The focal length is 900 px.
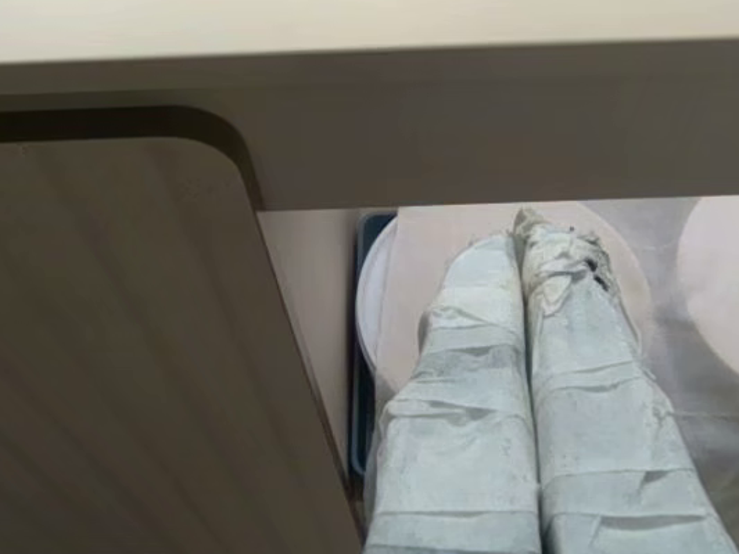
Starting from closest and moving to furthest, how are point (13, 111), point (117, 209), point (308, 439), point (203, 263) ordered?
point (13, 111)
point (117, 209)
point (203, 263)
point (308, 439)

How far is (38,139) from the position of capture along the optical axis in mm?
347

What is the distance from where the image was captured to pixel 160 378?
1.688 feet

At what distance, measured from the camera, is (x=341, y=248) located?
0.692 meters

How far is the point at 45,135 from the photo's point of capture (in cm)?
34.6

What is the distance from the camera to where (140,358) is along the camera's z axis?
493 mm

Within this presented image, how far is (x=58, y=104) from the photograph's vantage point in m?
0.335

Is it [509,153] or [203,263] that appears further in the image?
[203,263]

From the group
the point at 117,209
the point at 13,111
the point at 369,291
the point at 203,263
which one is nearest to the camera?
the point at 13,111

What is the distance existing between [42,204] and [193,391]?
0.588 feet

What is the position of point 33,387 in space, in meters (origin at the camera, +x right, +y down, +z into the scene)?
(-0.193, 0.064, 0.527)

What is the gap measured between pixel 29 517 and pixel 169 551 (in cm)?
12.8

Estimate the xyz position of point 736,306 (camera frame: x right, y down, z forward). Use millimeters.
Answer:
(299, 25, 698)

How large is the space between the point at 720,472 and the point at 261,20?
54.0 cm

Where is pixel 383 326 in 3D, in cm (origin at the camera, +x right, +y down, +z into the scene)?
(1.1, 4.0, 71.4)

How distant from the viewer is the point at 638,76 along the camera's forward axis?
1.031 ft

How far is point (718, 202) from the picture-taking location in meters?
0.751

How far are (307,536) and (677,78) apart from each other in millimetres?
552

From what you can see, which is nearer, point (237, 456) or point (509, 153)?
point (509, 153)

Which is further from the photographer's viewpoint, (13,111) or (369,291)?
(369,291)

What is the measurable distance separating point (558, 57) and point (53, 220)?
223 mm

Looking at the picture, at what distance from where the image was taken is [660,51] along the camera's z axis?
303 mm

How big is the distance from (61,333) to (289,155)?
0.606ft
